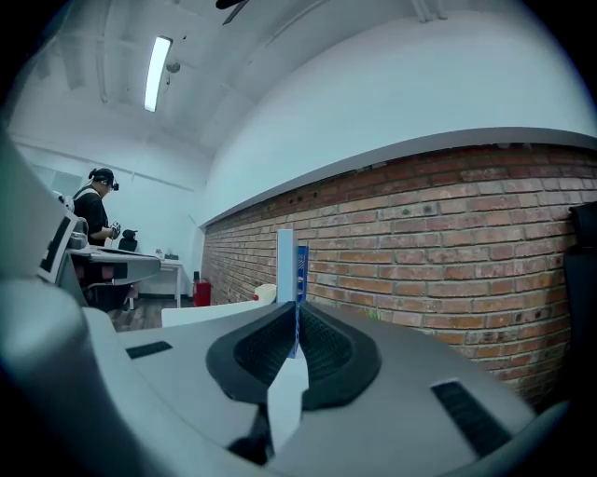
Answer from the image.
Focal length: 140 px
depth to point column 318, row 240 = 28.7 inches
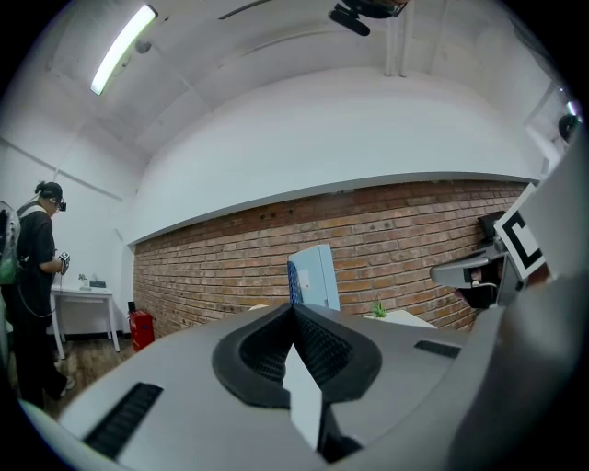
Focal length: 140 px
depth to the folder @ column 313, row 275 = 15.4 inches
